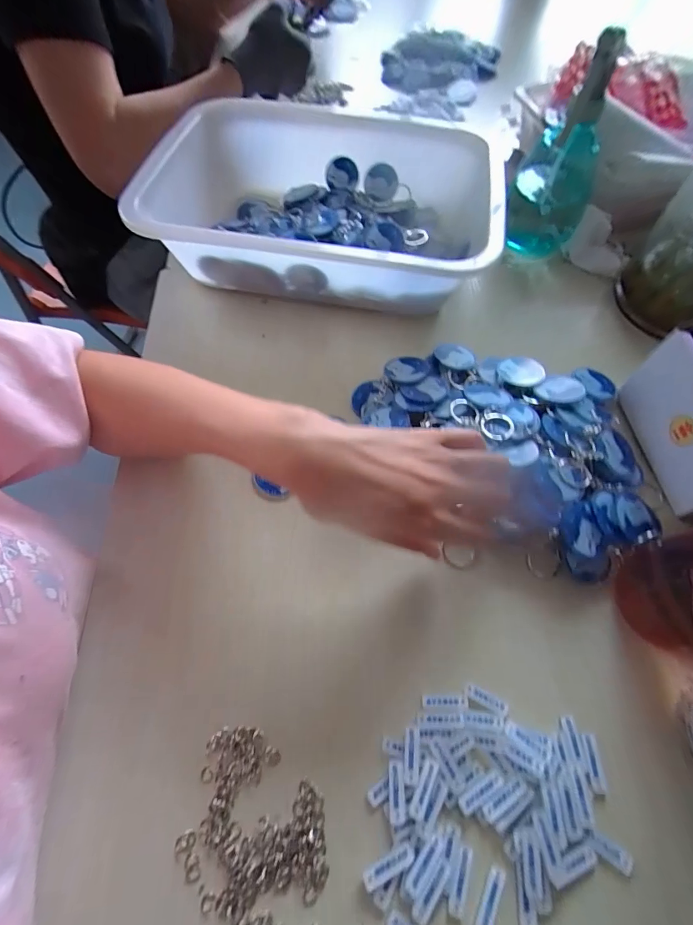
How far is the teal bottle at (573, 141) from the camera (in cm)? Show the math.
Edges: (625, 34), (516, 255)
Actual size: about 23.3 cm
Size in pixels = sqrt((625 - 516)^2 + (255 - 34)^2) = 246 px
Focal length: about 410 px
Depth = focal length * actual size / size in pixels = 410 * 23.3 / 246 = 38.8 cm
